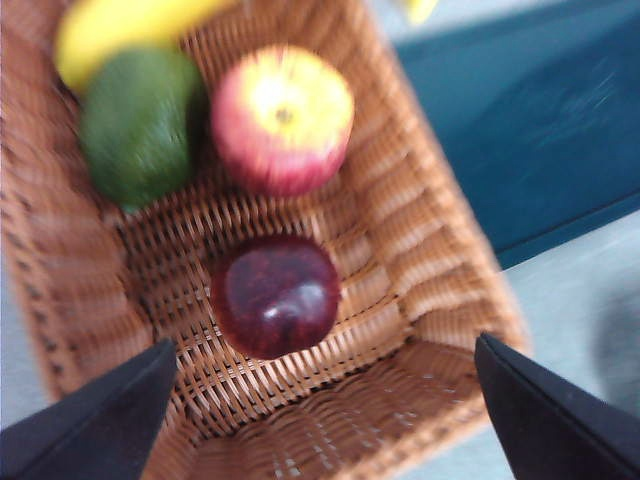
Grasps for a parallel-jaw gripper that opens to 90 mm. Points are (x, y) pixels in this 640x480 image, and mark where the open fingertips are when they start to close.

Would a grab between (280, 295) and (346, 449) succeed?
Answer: No

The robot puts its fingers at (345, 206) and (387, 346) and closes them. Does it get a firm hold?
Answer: No

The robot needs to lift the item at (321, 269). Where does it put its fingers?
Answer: [[221, 236], [330, 360]]

